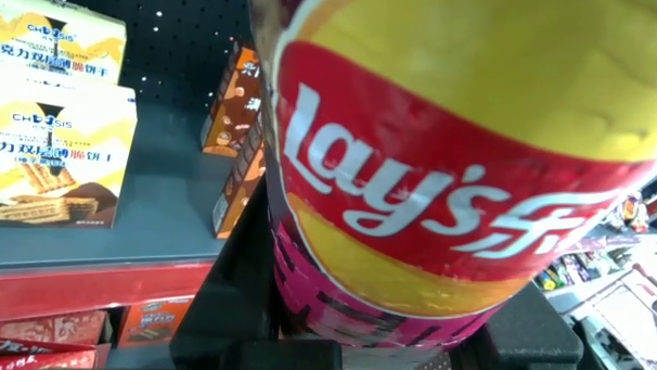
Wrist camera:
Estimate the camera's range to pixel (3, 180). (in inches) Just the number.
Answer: 10.9
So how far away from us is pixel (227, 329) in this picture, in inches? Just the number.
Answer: 2.9
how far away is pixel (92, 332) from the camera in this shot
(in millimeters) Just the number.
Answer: 529
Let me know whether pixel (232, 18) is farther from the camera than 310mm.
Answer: Yes
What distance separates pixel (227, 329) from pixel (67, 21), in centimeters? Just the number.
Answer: 38.7
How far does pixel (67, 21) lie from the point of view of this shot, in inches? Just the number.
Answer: 13.1
